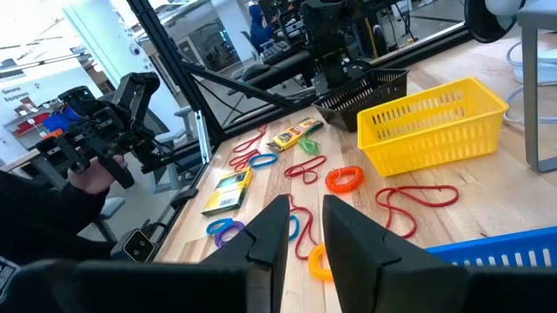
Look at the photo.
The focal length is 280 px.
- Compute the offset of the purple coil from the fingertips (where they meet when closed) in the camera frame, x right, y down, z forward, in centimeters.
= (-9.6, 9.3, 30.0)
